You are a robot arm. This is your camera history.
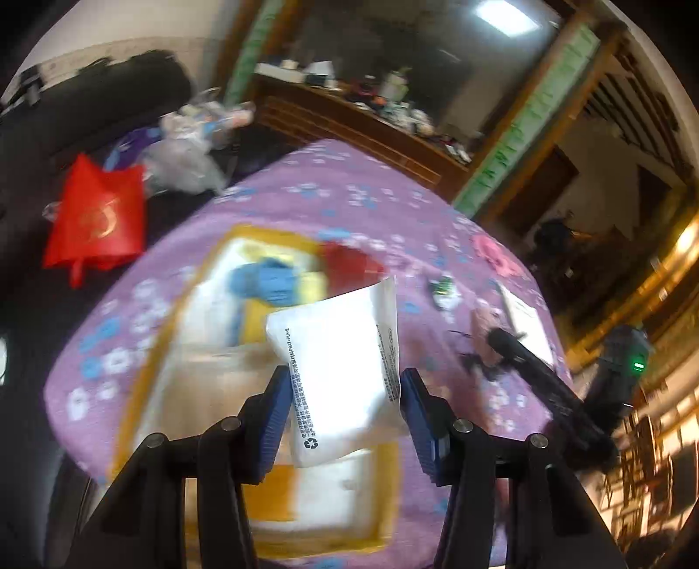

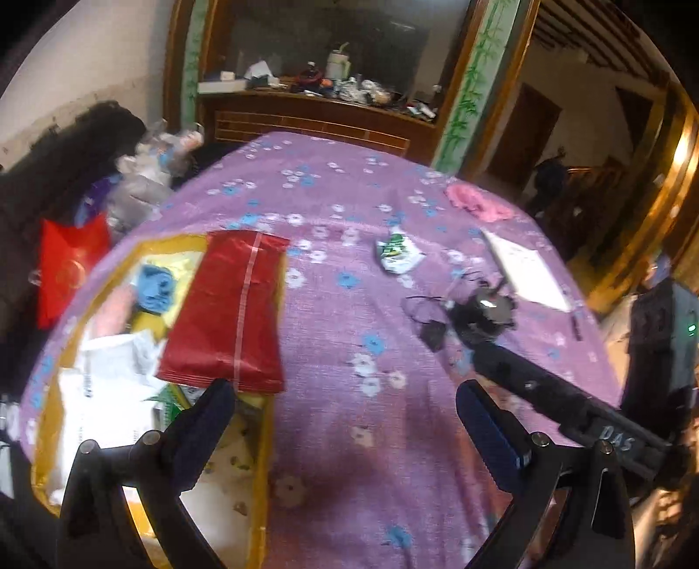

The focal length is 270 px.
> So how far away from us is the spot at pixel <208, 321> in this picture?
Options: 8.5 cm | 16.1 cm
16.1 cm
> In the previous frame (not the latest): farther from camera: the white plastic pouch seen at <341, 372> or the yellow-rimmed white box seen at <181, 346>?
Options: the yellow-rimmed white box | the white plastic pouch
the yellow-rimmed white box
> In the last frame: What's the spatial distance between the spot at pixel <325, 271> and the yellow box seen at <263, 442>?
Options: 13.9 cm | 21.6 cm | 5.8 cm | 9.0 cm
21.6 cm
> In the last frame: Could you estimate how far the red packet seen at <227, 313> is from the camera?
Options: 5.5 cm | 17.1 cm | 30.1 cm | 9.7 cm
17.1 cm
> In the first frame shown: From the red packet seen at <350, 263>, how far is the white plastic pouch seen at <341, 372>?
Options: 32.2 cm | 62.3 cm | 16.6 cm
16.6 cm
